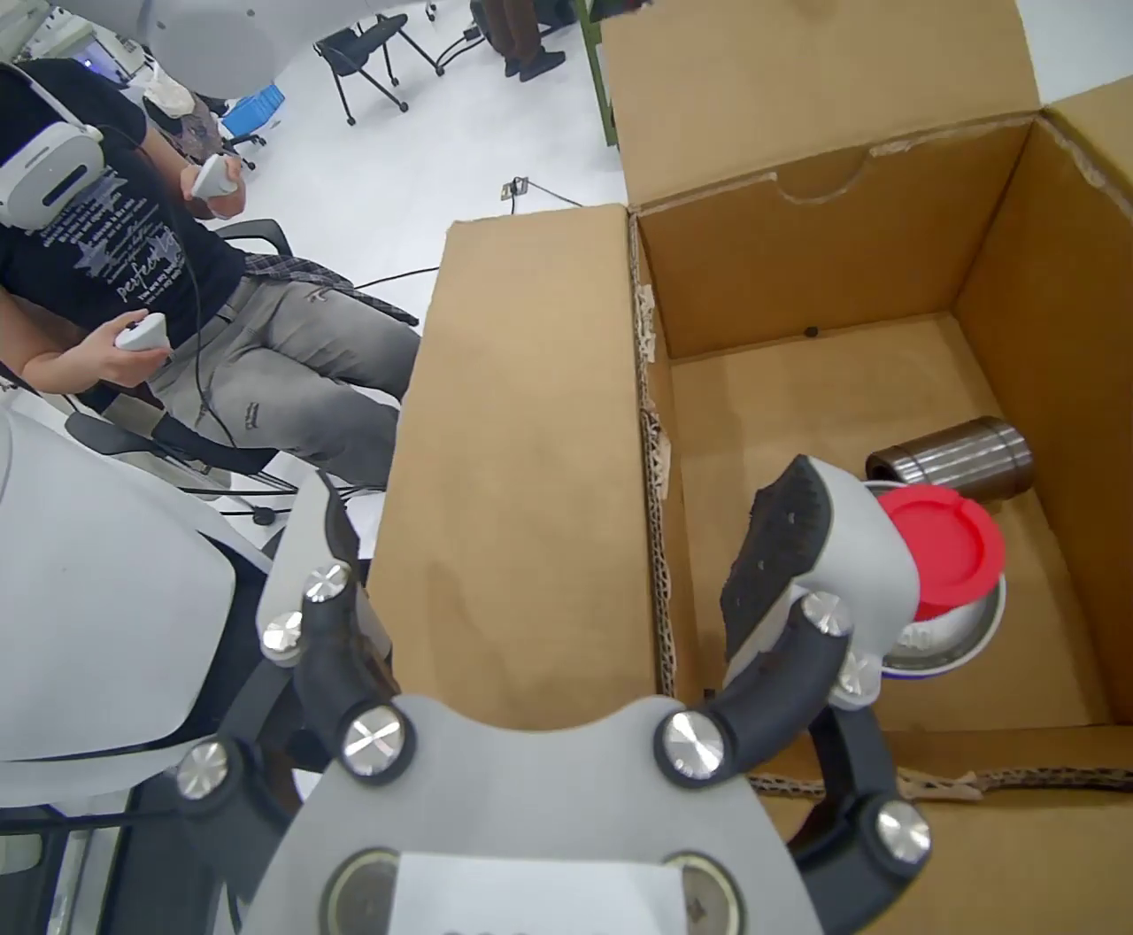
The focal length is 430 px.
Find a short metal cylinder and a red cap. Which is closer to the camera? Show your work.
Short metal cylinder: pixel (981, 459), depth ≈ 22.4 cm
Red cap: pixel (950, 534), depth ≈ 9.8 cm
Depths: 9.8 < 22.4
Closer: red cap
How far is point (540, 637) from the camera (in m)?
0.162
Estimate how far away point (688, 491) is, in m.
0.330
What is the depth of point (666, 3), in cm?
23.5
